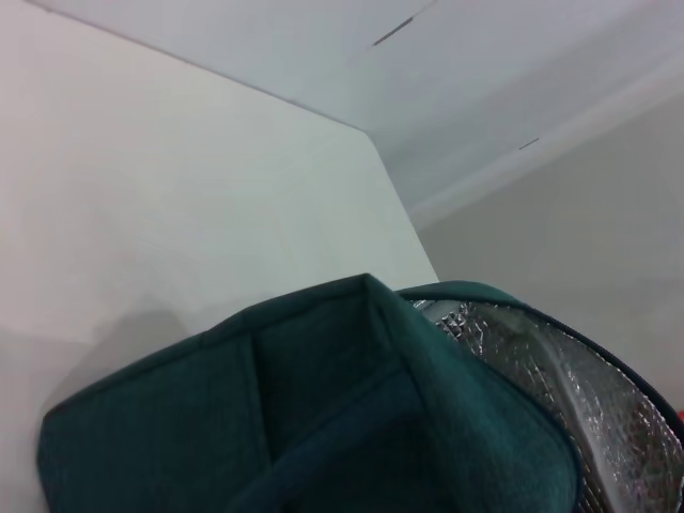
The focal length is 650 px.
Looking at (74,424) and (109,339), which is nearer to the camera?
(74,424)

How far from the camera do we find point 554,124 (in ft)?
3.803

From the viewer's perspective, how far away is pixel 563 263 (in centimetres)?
139.7

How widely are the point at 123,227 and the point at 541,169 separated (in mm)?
1183

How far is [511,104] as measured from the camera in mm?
943

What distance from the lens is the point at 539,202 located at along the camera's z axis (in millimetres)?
1397

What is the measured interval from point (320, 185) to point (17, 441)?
1.347 ft

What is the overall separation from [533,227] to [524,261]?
0.253 feet

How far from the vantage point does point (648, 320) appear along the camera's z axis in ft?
4.486

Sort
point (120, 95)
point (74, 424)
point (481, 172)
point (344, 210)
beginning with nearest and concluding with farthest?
point (74, 424) < point (120, 95) < point (344, 210) < point (481, 172)

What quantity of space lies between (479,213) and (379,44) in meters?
0.893

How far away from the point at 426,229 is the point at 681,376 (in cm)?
61.0

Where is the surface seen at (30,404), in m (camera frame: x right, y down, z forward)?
(-0.120, 0.057, 0.259)

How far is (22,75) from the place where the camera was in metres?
0.343

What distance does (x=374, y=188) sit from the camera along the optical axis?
75.8 cm

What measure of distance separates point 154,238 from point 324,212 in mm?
248

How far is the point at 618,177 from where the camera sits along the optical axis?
4.378 ft

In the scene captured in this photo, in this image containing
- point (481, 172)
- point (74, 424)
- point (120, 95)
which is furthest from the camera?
point (481, 172)

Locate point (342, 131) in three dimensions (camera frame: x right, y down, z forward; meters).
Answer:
(0.009, -0.148, 0.754)

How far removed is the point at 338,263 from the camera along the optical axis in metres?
0.571

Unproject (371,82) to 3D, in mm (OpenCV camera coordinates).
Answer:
(38, -184, 680)

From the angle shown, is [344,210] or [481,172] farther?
[481,172]

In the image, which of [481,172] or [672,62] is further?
[481,172]
